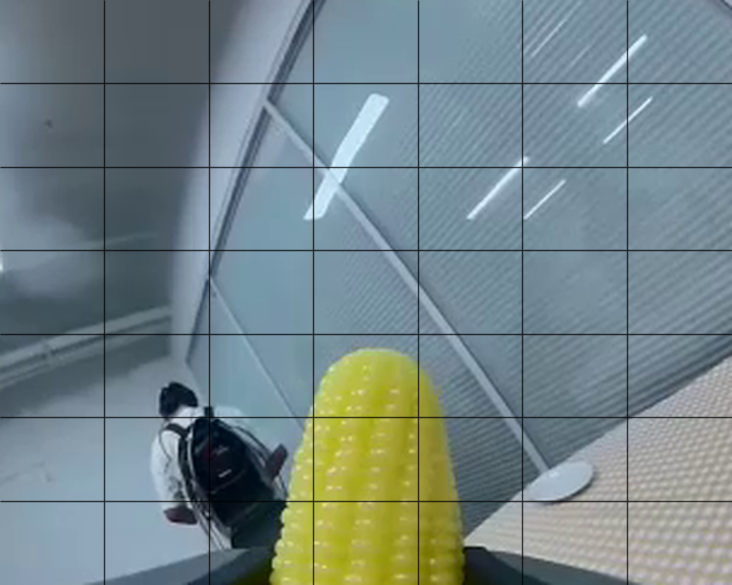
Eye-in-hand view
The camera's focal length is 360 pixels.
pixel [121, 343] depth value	2.49 meters
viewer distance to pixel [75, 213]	2.35 meters
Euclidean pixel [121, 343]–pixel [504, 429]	2.73 meters
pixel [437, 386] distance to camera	1.17 meters
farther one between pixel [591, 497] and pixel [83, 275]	Pixel [83, 275]
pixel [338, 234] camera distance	1.36 meters
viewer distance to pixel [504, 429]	1.02 meters
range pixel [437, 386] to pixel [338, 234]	0.65 meters
